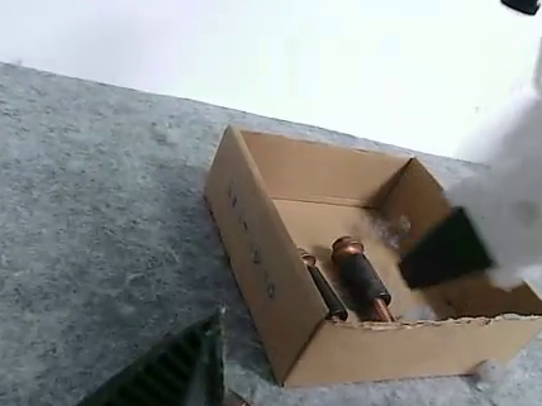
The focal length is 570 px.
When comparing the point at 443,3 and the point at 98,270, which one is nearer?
the point at 98,270

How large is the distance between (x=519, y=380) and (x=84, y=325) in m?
0.246

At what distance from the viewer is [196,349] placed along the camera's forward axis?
0.116 metres

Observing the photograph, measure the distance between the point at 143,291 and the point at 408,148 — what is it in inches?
14.63

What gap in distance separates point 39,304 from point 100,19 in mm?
248

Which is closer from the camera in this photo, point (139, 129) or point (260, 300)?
point (260, 300)

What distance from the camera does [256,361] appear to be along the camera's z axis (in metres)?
0.270

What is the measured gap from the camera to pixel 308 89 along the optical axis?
1.662ft

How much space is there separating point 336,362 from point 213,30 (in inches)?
11.48

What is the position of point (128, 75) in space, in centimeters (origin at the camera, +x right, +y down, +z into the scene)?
(-11.2, -10.0, 45.6)

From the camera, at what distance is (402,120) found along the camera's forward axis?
0.556 meters

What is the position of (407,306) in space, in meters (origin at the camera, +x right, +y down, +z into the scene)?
(0.083, 0.063, 0.347)

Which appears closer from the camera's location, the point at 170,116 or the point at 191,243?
the point at 191,243

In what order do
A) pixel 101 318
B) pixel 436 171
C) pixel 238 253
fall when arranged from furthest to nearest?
pixel 436 171, pixel 238 253, pixel 101 318

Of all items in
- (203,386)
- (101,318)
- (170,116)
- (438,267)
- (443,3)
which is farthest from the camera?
(443,3)

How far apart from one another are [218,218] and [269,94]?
18.7 centimetres

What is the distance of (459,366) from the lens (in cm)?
30.5

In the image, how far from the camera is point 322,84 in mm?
508

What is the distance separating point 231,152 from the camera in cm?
33.9

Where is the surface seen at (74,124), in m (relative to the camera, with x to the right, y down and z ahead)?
(-0.133, -0.053, 0.389)

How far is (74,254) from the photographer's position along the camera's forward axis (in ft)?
0.940

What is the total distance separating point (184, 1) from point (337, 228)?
0.203 meters

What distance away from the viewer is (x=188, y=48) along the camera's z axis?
0.455 m
